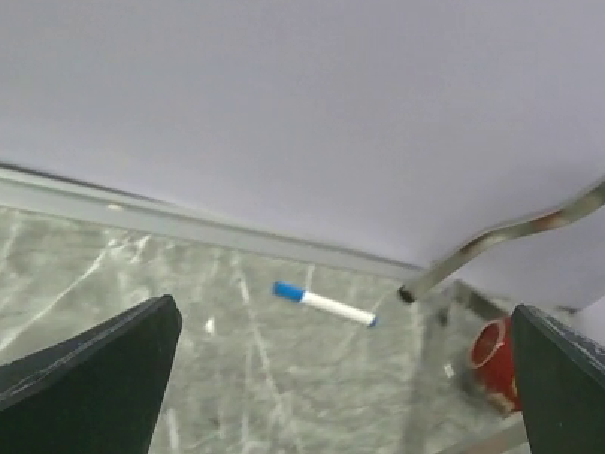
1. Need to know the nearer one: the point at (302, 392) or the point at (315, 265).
The point at (302, 392)
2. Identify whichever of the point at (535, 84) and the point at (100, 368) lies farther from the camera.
The point at (535, 84)
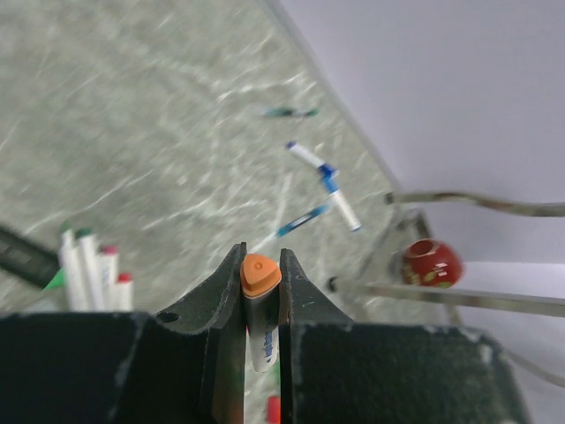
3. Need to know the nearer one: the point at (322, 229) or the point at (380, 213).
The point at (322, 229)
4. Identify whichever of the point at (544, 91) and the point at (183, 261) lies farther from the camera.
The point at (544, 91)
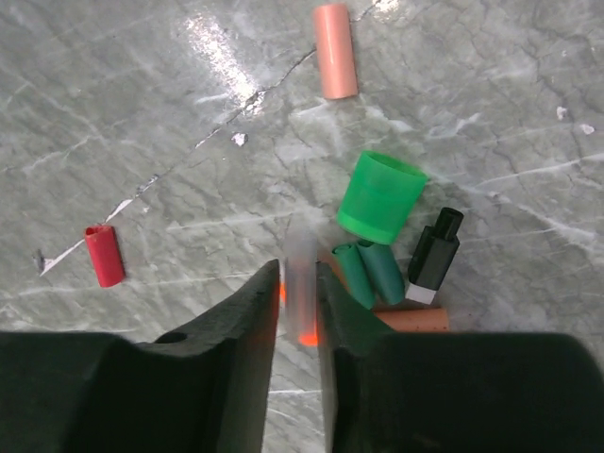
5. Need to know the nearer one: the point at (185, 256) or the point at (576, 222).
The point at (576, 222)
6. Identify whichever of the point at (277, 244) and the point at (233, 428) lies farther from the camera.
The point at (277, 244)
